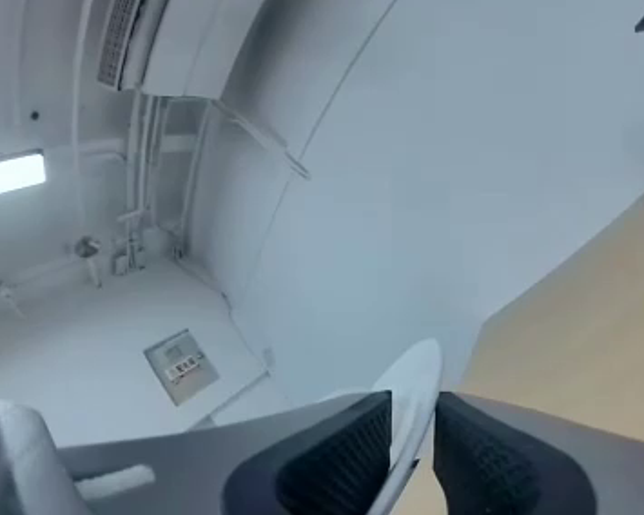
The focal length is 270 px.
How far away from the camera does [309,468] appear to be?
0.06 m

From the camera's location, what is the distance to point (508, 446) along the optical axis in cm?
4.9

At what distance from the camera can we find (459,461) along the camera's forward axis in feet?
0.23

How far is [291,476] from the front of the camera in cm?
5.7

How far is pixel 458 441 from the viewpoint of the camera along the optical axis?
72 mm

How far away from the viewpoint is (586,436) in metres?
0.04
